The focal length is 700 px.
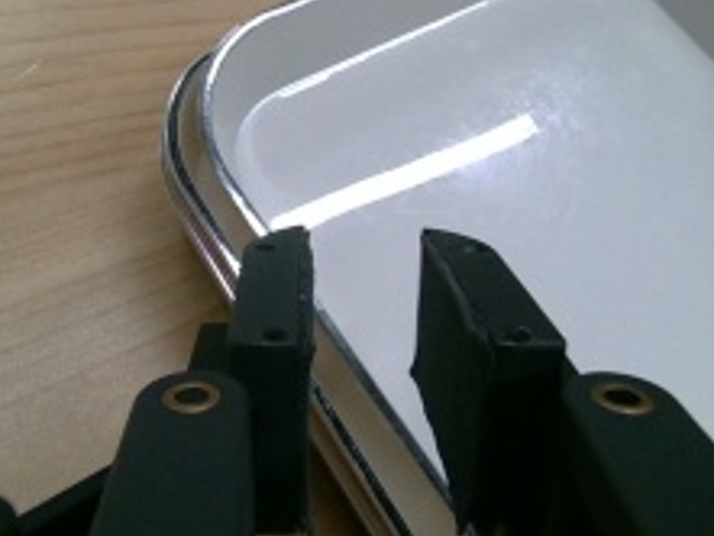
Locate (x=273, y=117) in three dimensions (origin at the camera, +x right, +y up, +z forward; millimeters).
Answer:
(-20, 36, 166)

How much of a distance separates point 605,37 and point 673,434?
178 millimetres

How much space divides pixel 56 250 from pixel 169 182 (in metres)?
0.038

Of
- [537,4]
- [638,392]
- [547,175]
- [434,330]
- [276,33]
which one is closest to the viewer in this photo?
[638,392]

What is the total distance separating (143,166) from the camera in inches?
5.91

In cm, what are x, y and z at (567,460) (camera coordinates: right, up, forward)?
(2.0, -1.9, 7.0)

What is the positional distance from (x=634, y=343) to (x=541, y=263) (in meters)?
0.030

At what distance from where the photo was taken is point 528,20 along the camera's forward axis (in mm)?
208

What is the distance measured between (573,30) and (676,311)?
8.8 centimetres

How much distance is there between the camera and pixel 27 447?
11.5 centimetres

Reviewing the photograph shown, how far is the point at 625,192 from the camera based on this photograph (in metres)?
0.197

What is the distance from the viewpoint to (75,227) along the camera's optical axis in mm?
137

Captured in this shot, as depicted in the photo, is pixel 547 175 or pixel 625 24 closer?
pixel 547 175

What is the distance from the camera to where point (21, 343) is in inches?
4.81

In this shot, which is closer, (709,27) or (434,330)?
(434,330)

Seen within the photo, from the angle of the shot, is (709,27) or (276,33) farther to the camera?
(709,27)

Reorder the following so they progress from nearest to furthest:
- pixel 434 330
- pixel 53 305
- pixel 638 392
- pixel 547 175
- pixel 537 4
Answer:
1. pixel 638 392
2. pixel 434 330
3. pixel 53 305
4. pixel 547 175
5. pixel 537 4

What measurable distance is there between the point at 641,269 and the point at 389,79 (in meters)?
0.082

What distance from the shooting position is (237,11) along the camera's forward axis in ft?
0.610

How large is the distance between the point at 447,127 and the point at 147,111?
0.076m

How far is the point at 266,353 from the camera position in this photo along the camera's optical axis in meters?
0.071

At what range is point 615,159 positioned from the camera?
0.201m

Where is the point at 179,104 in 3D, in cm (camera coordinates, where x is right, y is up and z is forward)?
(-3.0, 2.8, 11.7)
